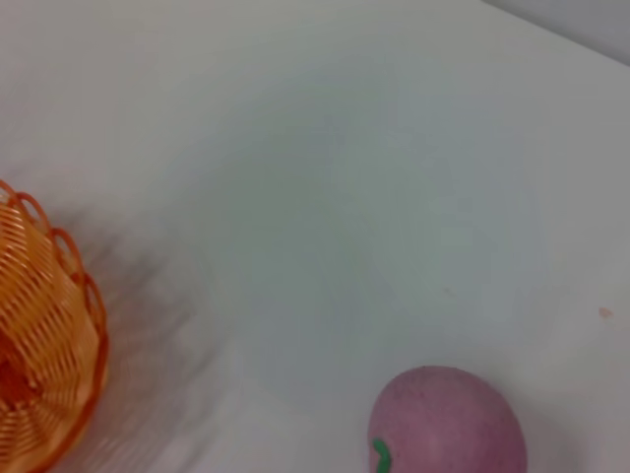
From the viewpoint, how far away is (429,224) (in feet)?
1.037

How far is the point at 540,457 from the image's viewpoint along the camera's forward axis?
0.835 feet

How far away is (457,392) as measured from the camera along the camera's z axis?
0.228 meters

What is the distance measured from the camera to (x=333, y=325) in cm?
29.3

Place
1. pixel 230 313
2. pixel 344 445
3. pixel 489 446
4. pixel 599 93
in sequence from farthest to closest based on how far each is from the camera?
pixel 599 93, pixel 230 313, pixel 344 445, pixel 489 446

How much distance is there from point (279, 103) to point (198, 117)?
0.051 metres

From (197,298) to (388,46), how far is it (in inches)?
7.92

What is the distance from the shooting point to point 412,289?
0.298 meters

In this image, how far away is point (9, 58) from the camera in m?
0.412

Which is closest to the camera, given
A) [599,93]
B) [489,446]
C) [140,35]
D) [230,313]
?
[489,446]

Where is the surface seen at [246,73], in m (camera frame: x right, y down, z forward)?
(-0.048, -0.106, 0.384)

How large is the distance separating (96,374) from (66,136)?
0.175 m

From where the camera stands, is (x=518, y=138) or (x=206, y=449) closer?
(x=206, y=449)

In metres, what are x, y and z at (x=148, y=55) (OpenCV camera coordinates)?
(-0.115, -0.121, 0.400)

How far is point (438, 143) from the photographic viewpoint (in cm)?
34.2

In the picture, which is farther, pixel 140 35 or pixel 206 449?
pixel 140 35

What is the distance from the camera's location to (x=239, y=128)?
1.186ft

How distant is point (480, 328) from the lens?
0.285m

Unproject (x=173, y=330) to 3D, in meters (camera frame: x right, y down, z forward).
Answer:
(-0.074, 0.046, 0.300)

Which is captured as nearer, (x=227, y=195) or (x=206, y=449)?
(x=206, y=449)

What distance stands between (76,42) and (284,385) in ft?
0.938

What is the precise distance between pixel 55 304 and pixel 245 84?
0.176 meters

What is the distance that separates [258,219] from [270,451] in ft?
0.402
